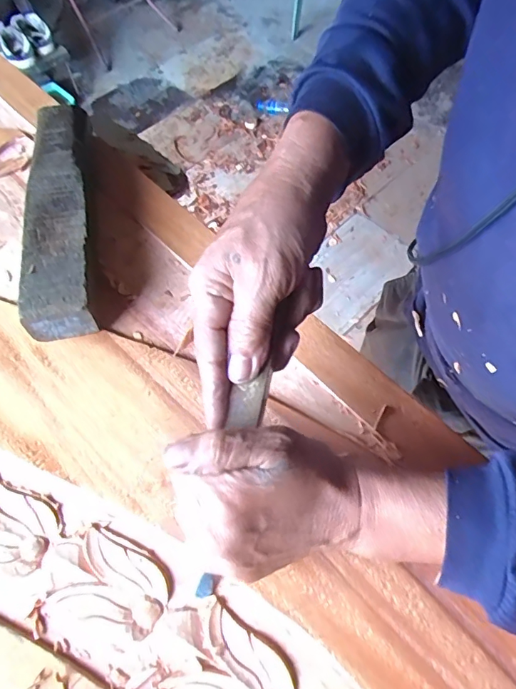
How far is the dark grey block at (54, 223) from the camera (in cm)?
43.8
